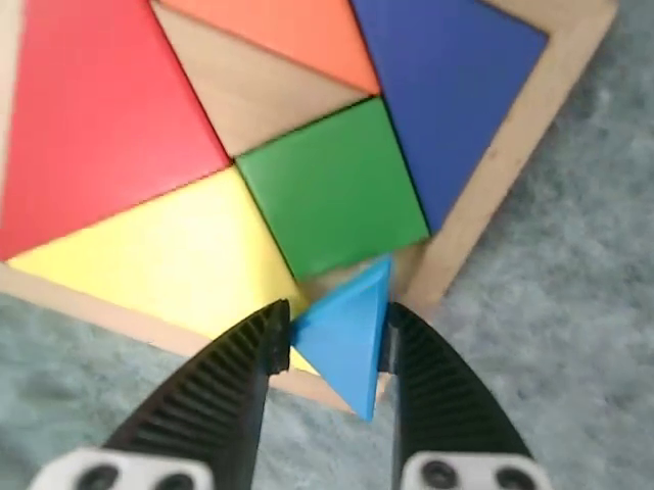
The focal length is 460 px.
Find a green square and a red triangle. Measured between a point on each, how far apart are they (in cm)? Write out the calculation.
Green square: at (332, 189), depth ≈ 11.5 cm
Red triangle: at (96, 121), depth ≈ 11.3 cm
Gap across the image ≈ 5.9 cm
Depth gap = 11.5 − 11.3 = 0.2 cm
Distance = √(gap across the image² + depth gap²) = √(5.9² + 0.2²) = 5.9 cm
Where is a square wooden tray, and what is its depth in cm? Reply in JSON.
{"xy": [531, 132], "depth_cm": 10.5}
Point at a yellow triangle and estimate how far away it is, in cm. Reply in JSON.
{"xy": [183, 255], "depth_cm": 12.8}
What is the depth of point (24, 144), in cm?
11.6
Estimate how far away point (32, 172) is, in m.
0.119
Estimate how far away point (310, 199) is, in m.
0.116
